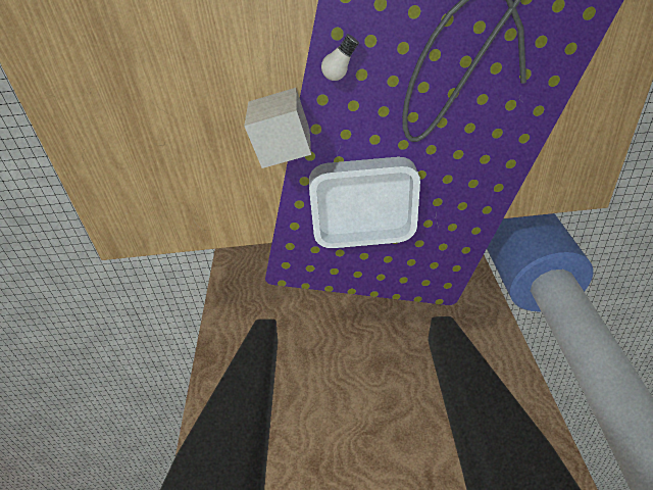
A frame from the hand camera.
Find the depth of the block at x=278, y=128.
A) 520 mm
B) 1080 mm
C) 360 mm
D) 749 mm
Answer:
C) 360 mm
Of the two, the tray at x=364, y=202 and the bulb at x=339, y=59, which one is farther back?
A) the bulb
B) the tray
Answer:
B) the tray
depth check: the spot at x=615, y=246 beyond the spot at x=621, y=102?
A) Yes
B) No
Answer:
A) Yes
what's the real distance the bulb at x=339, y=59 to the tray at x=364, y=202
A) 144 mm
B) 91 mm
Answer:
A) 144 mm
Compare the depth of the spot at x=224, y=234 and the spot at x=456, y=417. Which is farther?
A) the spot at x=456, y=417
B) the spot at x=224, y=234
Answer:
B) the spot at x=224, y=234
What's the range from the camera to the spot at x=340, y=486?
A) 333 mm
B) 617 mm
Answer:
B) 617 mm
